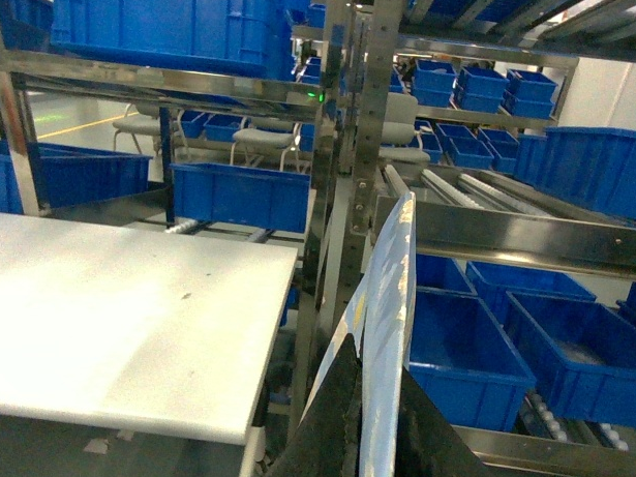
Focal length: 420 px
the surface at 605,318 range from camera:
135 cm
point-to-point distance the surface at 420,183–the surface at 270,299:
98 cm
larger camera distance the surface at 465,301 or the surface at 420,183:
the surface at 420,183
